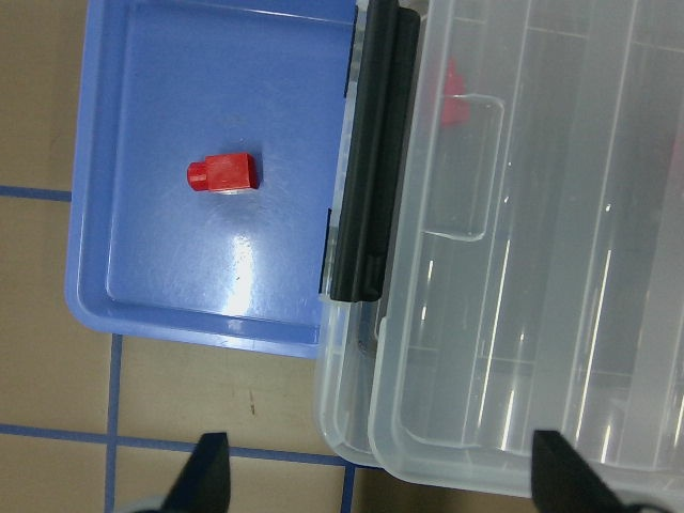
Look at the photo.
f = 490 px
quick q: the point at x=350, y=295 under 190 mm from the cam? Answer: Nope.
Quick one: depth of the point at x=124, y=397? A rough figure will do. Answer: 488 mm.
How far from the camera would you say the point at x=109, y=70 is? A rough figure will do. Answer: 442 mm.
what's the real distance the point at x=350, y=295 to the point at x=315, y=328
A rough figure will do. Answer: 189 mm.
